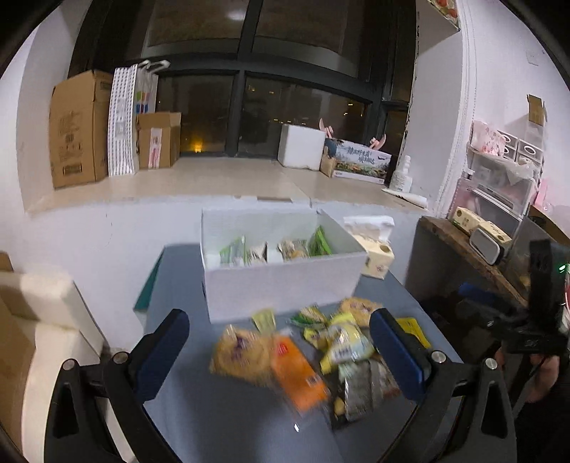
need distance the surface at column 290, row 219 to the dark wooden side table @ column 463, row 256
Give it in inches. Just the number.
22.3
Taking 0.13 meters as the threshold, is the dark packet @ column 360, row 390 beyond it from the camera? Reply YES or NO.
YES
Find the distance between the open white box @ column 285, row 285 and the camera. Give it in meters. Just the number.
0.346
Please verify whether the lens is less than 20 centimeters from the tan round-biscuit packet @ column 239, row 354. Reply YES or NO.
NO
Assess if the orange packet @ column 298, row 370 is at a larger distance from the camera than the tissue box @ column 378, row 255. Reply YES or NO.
NO
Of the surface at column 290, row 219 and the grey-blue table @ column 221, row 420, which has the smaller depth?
grey-blue table @ column 221, row 420
